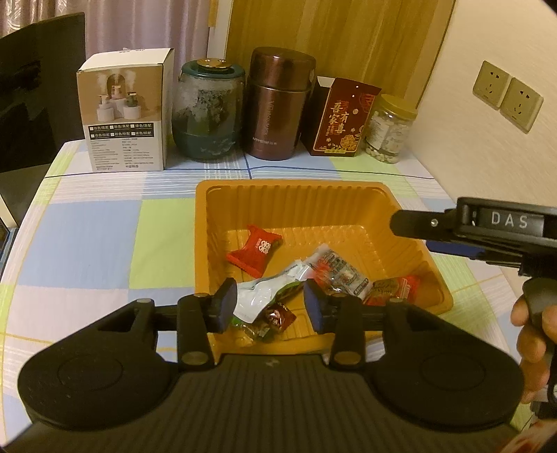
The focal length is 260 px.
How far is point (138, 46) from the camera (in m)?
0.93
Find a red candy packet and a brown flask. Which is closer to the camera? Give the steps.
Red candy packet: at (252, 258), depth ≈ 30.0 cm
Brown flask: at (281, 74), depth ≈ 36.4 cm
Compare the depths: 30.0 < 36.4
Closer: red candy packet
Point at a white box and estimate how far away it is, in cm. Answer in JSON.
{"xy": [128, 131], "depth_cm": 33.1}
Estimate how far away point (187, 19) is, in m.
0.86
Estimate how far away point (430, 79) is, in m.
0.51
